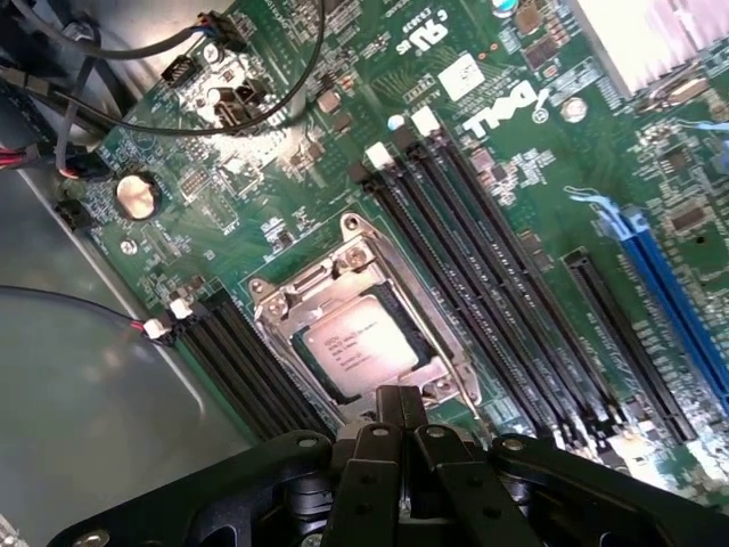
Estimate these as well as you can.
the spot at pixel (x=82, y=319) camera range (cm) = 20
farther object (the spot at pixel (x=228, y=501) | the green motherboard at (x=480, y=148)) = green motherboard at (x=480, y=148)
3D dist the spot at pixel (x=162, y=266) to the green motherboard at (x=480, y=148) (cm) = 16
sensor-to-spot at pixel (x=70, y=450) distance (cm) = 17
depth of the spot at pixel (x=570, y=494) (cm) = 9
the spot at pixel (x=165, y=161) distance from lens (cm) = 20
